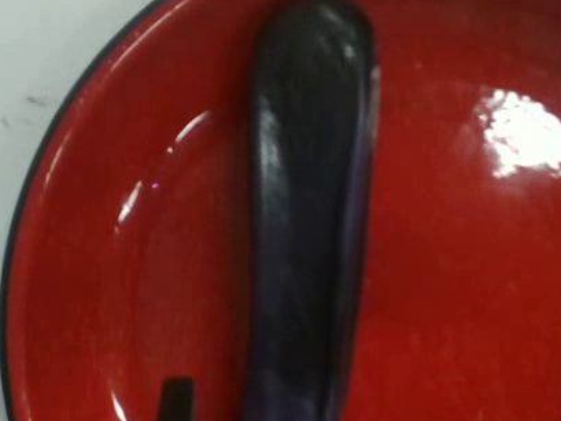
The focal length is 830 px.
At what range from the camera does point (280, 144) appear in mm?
276

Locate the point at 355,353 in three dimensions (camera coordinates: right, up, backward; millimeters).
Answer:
(25, -47, -274)

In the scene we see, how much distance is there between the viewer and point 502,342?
27.2 cm

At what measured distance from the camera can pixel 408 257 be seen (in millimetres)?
278

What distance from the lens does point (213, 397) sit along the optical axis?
276mm

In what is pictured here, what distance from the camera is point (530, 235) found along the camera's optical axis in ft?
0.906

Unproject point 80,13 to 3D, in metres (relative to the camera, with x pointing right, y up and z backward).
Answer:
(-0.072, 0.071, -0.300)

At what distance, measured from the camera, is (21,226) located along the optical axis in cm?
26.5

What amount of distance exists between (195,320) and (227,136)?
0.065m

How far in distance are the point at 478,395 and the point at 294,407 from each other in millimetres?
59

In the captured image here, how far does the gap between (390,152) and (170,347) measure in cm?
9.9

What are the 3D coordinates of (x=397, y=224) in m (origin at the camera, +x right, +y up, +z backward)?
(0.039, -0.005, -0.280)

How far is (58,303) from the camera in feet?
0.891

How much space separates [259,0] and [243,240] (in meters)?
0.080

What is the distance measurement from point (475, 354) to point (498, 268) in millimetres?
29

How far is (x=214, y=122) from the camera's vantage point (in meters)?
0.289

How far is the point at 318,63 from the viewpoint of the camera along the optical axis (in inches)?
10.81

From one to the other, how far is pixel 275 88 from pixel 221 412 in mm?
110
